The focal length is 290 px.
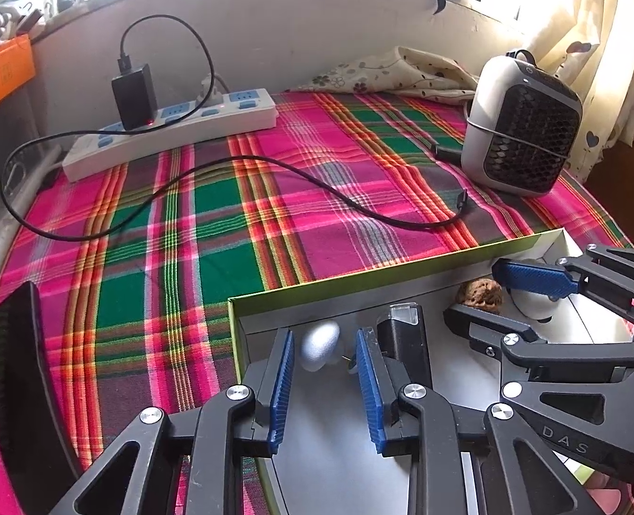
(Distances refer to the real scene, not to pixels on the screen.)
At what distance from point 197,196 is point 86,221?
10.9 cm

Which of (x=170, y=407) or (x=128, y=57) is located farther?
(x=128, y=57)

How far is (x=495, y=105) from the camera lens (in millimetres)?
183

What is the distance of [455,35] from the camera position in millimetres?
381

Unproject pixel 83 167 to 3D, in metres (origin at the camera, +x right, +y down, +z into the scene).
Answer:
(-0.255, -0.099, 0.229)

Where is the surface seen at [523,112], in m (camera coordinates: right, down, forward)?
(0.173, -0.124, 0.176)

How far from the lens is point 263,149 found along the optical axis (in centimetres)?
26.0

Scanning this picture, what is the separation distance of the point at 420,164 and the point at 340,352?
20.9cm

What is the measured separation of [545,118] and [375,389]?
262 mm

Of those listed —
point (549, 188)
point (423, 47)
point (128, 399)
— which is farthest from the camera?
point (423, 47)

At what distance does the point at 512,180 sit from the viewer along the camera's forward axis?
0.734ft

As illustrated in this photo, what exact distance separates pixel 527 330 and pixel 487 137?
18.1cm

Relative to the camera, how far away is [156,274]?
0.164m

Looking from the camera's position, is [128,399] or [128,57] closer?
[128,399]

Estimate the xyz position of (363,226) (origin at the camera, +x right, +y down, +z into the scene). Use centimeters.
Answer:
(3.2, -2.1, 19.3)

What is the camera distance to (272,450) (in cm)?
6.3

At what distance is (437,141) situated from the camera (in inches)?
11.93

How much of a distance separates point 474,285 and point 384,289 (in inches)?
2.11

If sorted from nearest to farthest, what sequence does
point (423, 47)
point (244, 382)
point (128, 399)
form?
point (244, 382)
point (128, 399)
point (423, 47)

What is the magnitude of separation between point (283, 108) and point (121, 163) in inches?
8.14

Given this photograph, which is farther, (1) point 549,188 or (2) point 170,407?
(1) point 549,188

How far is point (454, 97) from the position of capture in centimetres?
38.6

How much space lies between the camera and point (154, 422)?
6.0 centimetres
